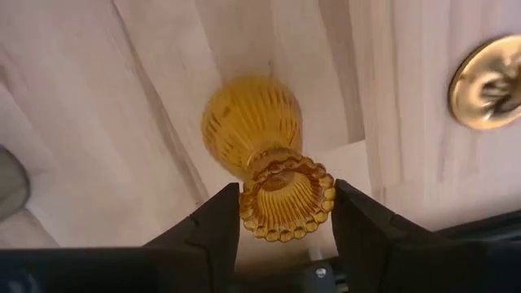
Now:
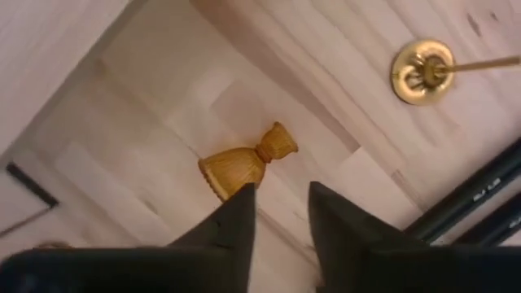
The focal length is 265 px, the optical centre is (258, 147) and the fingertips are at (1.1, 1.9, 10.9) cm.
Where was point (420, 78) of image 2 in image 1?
[504, 92]
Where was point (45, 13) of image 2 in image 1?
out of view
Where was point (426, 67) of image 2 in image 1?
[518, 82]
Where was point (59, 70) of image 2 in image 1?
out of view
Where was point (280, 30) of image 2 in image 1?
out of view
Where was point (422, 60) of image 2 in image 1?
[516, 71]
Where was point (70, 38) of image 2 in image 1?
out of view
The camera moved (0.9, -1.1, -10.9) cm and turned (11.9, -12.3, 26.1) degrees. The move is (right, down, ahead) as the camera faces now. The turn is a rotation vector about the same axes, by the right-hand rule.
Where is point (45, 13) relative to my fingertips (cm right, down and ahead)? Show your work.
In image 1: out of view, so can't triangulate
Depth ≈ 13.9 cm
Right of the camera = (x - centre x) * depth / focal length = (45 - 258) * 13.9 / 265 = -11.2 cm
Down from the camera = (y - centre y) * depth / focal length = (13 - 147) * 13.9 / 265 = -7.0 cm
From the fingertips = (right, down, depth) - fingertips = (-11.2, -7.0, 13.9) - (1.1, 1.9, 10.9) = (-12.3, -8.9, 3.0) cm
If I closed now, would that point be between the fingertips? no
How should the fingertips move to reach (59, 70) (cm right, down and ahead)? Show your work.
In image 1: out of view, so can't triangulate
Depth ≈ 14.5 cm
Right of the camera = (x - centre x) * depth / focal length = (59 - 258) * 14.5 / 265 = -10.9 cm
Down from the camera = (y - centre y) * depth / focal length = (70 - 147) * 14.5 / 265 = -4.2 cm
From the fingertips = (right, down, depth) - fingertips = (-10.9, -4.2, 14.5) - (1.1, 1.9, 10.9) = (-12.0, -6.1, 3.6) cm
If I closed now, would that point be between the fingertips? no
